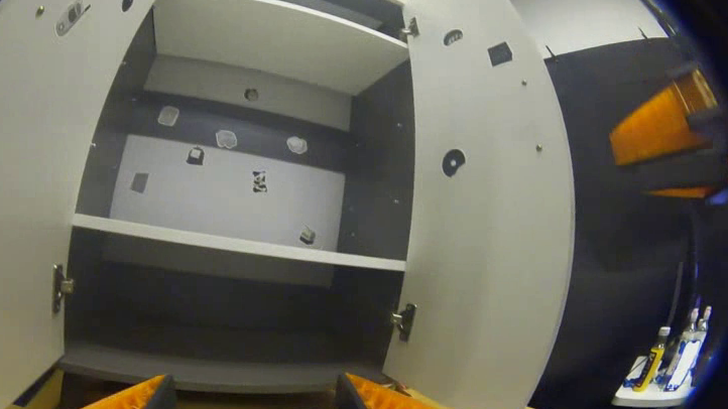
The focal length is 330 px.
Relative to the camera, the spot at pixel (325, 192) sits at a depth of 73 centimetres.
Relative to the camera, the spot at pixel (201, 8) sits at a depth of 43 centimetres.
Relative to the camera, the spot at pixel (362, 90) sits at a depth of 75 centimetres.
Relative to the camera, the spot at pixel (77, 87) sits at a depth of 20 centimetres.
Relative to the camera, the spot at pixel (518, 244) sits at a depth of 33 centimetres.
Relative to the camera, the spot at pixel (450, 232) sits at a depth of 43 centimetres.
